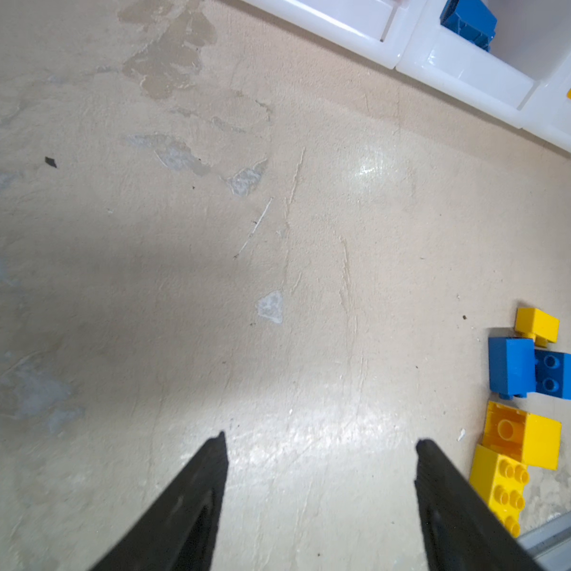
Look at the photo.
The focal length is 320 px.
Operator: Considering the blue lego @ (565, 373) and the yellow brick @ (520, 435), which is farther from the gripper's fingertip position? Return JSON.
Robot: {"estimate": "blue lego"}
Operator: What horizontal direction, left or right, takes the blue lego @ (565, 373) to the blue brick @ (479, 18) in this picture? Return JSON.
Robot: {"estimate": "left"}
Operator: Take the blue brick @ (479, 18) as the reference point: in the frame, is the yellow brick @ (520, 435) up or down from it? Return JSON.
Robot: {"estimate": "down"}
